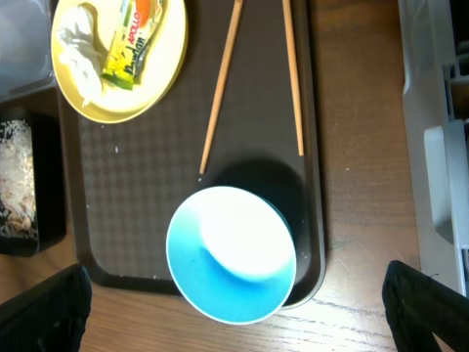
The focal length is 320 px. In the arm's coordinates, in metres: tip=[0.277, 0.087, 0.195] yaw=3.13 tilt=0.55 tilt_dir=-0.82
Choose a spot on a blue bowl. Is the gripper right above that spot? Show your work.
Blue bowl: pixel (230, 245)
Going straight down, the gripper lands at: (319, 207)
Offset right in the picture ~ -0.085 m
Offset up in the picture ~ -0.045 m
Picture right, in the arm's axes = (cos(yaw), sin(yaw)) = (cos(3.13), sin(3.13)) = (-1.000, 0.012)
Picture up, in the arm's axes = (-sin(yaw), cos(yaw)) = (-0.012, -1.000)
Move = offset right * picture right + offset up * picture up = -0.085 * (-1.000, 0.012) + (-0.045) * (-0.012, -1.000) = (0.086, 0.044) m
Target = tip + move = (0.277, 0.087) + (0.086, 0.044) = (0.363, 0.131) m
Length of the move = sqrt(0.086**2 + 0.044**2) = 0.097 m
Lined up (within 0.02 m)? 0.097 >= 0.02, so no
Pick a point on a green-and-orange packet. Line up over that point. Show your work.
Green-and-orange packet: pixel (139, 32)
Going straight down, the gripper lands at: (319, 207)
Offset right in the picture ~ -0.188 m
Offset up in the picture ~ 0.175 m
Picture right, in the arm's axes = (cos(yaw), sin(yaw)) = (cos(3.13), sin(3.13)) = (-1.000, 0.012)
Picture up, in the arm's axes = (-sin(yaw), cos(yaw)) = (-0.012, -1.000)
Move = offset right * picture right + offset up * picture up = -0.188 * (-1.000, 0.012) + 0.175 * (-0.012, -1.000) = (0.186, -0.177) m
Target = tip + move = (0.277, 0.087) + (0.186, -0.177) = (0.463, -0.090) m
Length of the move = sqrt(0.186**2 + (-0.177)**2) = 0.257 m
Already lined up (within 0.02 m)? 0.257 >= 0.02, so no
